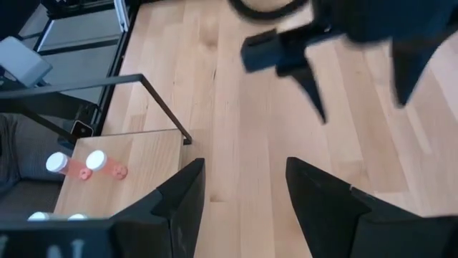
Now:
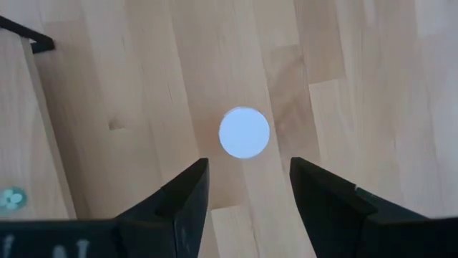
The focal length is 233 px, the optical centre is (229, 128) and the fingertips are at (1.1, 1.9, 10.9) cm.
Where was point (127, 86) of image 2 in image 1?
[229, 173]
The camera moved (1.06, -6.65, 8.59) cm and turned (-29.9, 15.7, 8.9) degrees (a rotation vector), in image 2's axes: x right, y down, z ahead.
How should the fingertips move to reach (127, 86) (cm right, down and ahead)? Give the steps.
Same point in image 1: (229, 173)
Lens distortion: small
With the camera's turn undone = (229, 173) rotated by (29.9, -15.7, -8.9) degrees = (158, 52)
Parallax in y = 52 − 86 = -34 px
Pixels from centre = 52 − 128 = -76 px
Depth = (focal length × move down − pixels from centre × move ahead) / parallax = (233 × (-6.65) − (-76) × 8.59) / (-34) = (-1549.45 − (-652.84)) / (-34) = -896.61 / (-34) = 26.4 cm
Right of the camera ≈ -11.7 cm
Down from the camera ≈ -4.9 cm
Offset = (right, down, depth) − fingertips = (-11.7, -4.9, 26.4) − (1.1, 1.9, 10.9) = (-12.8, -6.8, 15.5) cm
Between the fingers? no
